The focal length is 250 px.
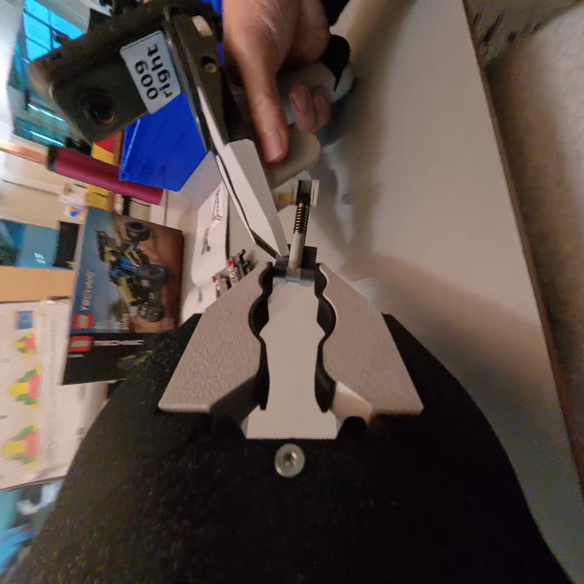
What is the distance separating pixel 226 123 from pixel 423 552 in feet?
0.54

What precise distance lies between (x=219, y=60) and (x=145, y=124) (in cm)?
30.7

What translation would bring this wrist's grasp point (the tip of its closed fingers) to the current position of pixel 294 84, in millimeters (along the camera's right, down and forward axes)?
(2, -117, 3)

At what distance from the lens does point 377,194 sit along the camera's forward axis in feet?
0.54

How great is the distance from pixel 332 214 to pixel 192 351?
0.15 meters

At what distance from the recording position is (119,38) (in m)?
0.15

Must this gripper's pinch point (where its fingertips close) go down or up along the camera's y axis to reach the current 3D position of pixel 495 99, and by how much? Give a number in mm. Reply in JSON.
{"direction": "up", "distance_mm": 89}

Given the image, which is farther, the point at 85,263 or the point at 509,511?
the point at 85,263

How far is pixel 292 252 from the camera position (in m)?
0.14

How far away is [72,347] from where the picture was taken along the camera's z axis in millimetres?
331

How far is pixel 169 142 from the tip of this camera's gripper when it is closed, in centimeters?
37.2

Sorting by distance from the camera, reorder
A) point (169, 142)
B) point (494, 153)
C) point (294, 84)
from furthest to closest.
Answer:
point (169, 142), point (294, 84), point (494, 153)

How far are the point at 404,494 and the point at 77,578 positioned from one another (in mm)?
54

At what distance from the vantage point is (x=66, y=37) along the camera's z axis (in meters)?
4.70

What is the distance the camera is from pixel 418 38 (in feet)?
0.51

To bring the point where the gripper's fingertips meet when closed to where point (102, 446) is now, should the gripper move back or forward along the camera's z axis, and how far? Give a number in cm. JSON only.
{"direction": "back", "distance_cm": 9.7}

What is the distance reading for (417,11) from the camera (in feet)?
0.51

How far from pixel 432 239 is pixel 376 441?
0.11 m

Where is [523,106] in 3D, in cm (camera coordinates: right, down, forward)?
(11.5, -9.2, 12.2)

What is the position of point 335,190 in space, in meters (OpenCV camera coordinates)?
(0.034, -0.080, 0.193)

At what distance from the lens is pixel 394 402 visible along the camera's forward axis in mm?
65

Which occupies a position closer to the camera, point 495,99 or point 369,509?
point 369,509

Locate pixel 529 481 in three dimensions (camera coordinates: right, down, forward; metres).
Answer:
(0.095, 0.076, 0.098)

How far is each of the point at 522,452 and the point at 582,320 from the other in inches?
2.31

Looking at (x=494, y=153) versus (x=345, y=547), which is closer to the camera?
(x=345, y=547)

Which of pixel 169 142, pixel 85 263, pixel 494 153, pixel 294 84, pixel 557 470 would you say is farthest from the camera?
pixel 169 142

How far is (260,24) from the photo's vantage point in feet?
0.42
